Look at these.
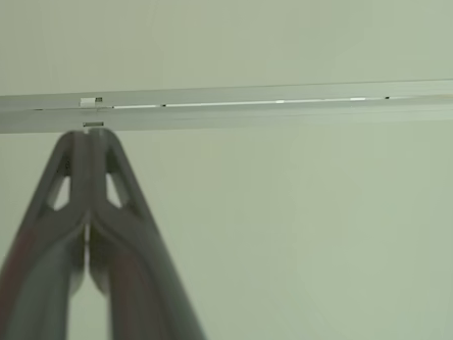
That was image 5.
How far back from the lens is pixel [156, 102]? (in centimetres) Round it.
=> 80 centimetres.
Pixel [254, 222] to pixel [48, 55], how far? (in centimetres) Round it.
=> 47 centimetres.
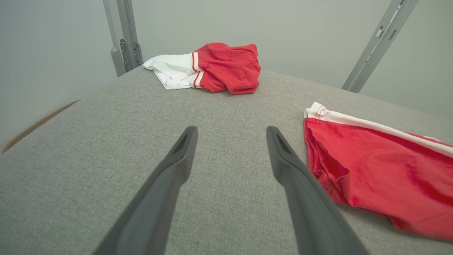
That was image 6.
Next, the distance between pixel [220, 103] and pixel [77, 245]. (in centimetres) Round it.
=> 24 centimetres.
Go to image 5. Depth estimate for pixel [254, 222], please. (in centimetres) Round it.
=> 96 centimetres.
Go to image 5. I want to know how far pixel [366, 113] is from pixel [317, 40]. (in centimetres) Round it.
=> 15 centimetres.
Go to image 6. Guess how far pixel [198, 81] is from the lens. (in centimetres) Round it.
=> 31 centimetres.
